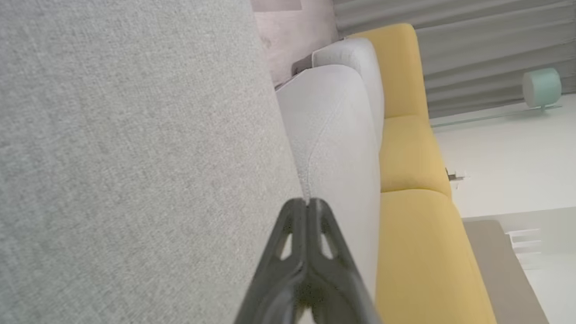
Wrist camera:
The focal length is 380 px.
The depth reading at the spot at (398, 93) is 2.85 m.
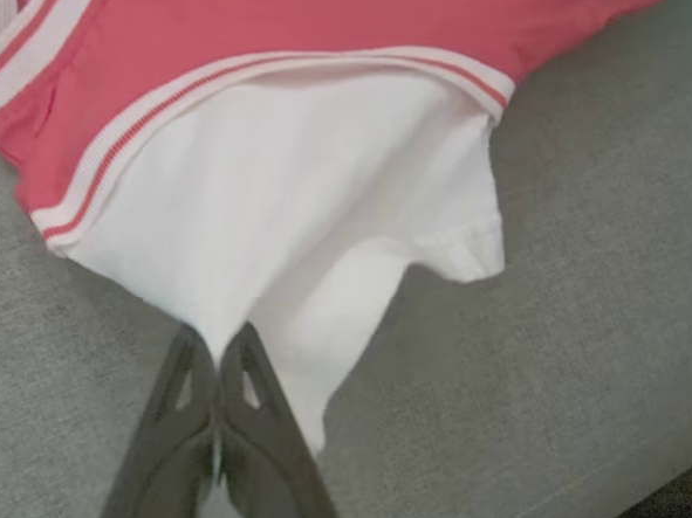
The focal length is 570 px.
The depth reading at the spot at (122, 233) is 0.14 m.
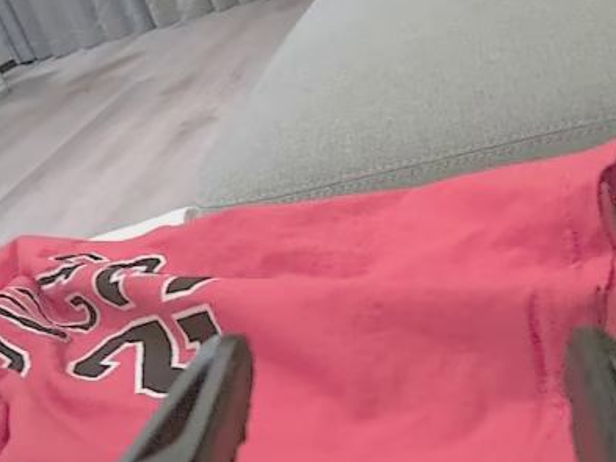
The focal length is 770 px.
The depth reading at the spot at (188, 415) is 0.10 m.
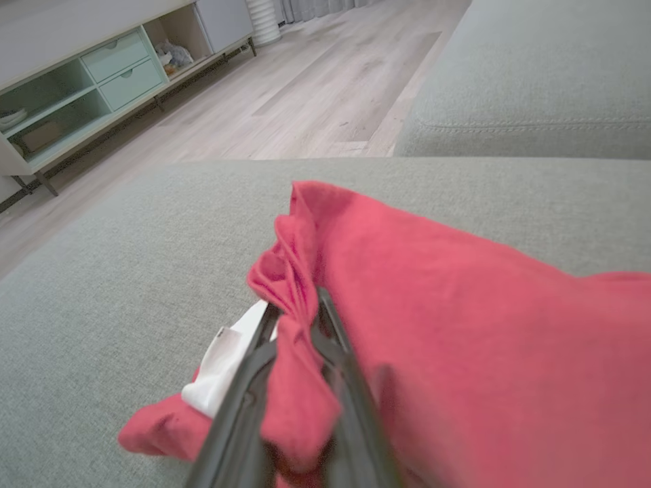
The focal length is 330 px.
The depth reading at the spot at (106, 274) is 0.27 m.
